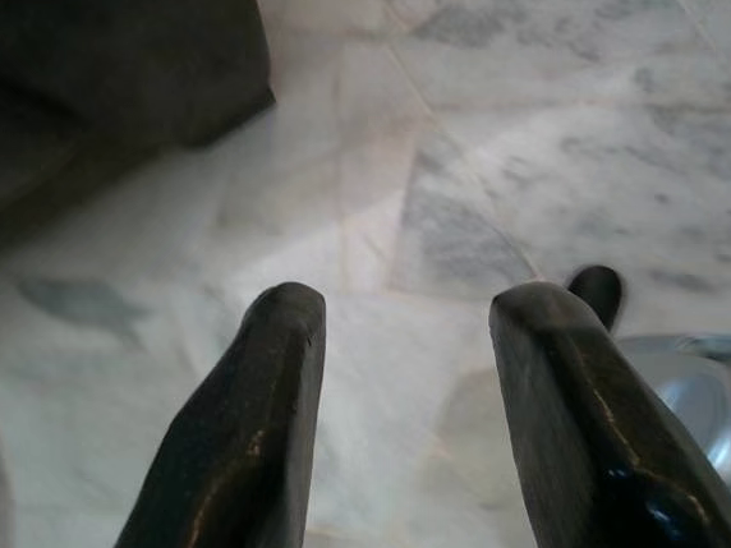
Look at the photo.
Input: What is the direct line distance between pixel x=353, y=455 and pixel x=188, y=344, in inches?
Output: Roughly 11.3 inches.
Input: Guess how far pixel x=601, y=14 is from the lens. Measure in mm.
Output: It's 623 millimetres away.
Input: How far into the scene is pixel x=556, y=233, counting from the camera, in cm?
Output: Roughly 62.8 centimetres from the viewpoint.
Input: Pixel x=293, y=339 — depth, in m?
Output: Pixel x=293, y=339 sits about 0.075 metres away.
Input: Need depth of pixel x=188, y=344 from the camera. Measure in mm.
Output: It's 754 millimetres away.
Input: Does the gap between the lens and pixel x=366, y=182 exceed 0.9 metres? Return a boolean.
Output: false
